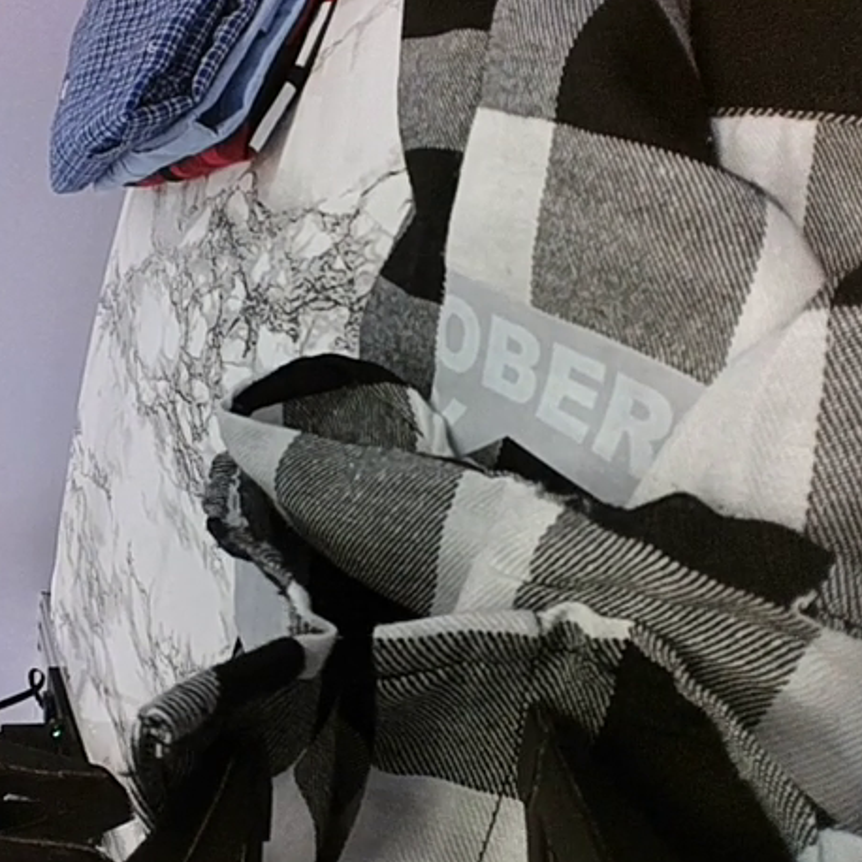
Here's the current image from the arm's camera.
**Which side of the white lettering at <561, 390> do I nudge, left or right, so it ends up farther from the middle of the image?**
left

**Suppose the image is mirrored so that its top and bottom trade places. Is the cloth at <153, 47> then on the right or left side?**
left

